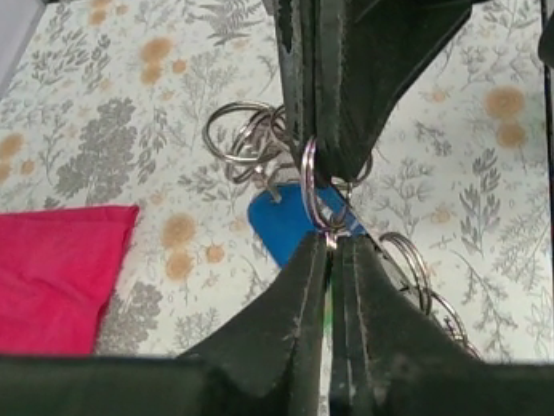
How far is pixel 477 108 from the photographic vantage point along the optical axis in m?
0.603

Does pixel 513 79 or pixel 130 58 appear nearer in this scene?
pixel 513 79

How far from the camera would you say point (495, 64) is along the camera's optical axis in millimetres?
619

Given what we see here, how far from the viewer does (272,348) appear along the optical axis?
0.082 m

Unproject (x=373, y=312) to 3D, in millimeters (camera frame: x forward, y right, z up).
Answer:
(94, 15, -16)

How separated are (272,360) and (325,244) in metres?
0.059

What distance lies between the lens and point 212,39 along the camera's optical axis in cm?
78.8

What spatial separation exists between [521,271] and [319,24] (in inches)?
17.19

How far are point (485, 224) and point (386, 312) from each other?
47.8cm

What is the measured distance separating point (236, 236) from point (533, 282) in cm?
28.6

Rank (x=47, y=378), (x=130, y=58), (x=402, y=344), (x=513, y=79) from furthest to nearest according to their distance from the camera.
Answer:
(x=130, y=58), (x=513, y=79), (x=402, y=344), (x=47, y=378)

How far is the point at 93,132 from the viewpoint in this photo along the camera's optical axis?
78.1 centimetres

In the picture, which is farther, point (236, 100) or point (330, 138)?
point (236, 100)

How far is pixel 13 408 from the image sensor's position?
34 millimetres

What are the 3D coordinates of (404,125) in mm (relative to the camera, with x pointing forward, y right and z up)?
(623, 130, 84)

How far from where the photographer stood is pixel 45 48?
0.902 metres

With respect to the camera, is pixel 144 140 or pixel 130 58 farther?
pixel 130 58

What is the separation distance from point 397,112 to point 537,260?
211mm

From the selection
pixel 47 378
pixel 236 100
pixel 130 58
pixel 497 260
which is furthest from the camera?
pixel 130 58

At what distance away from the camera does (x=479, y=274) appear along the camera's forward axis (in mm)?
524

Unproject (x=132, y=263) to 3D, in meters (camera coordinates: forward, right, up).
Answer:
(0.662, -0.147, -0.056)

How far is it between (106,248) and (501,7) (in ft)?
1.627

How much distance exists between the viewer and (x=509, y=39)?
0.628 metres
